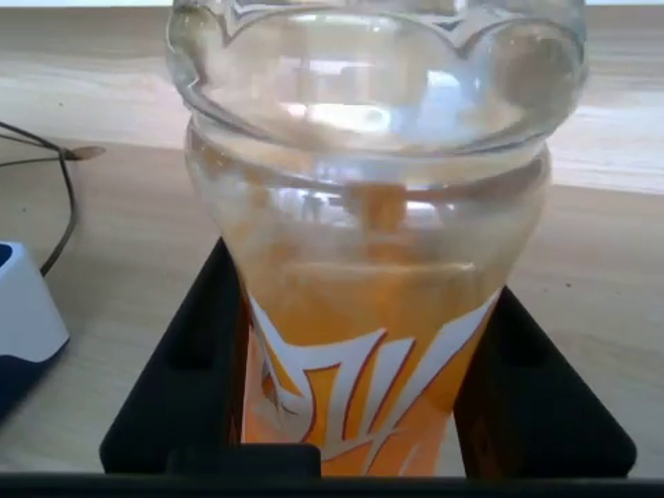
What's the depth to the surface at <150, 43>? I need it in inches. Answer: around 18.6 in
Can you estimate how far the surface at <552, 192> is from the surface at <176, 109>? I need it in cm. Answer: around 39.8 cm
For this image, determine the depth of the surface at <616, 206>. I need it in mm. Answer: around 395 mm
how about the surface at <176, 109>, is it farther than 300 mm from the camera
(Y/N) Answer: Y
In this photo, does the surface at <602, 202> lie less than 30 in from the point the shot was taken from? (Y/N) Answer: Y
